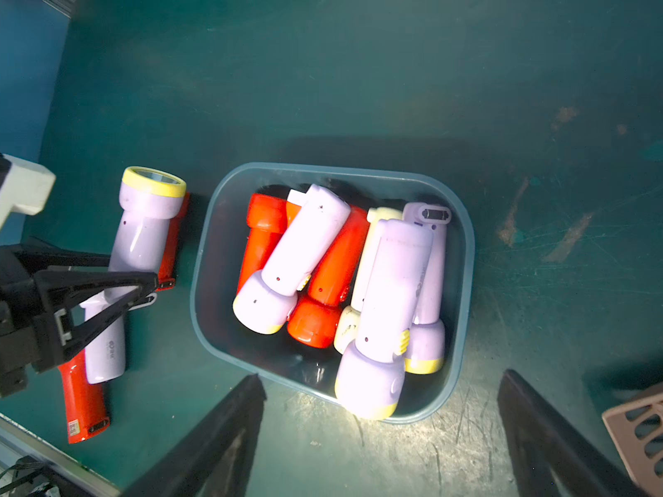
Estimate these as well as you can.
Give the distance from the end effector fingertips to the blue-grey storage box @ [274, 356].
A) 35 cm
B) 18 cm
Answer: B)
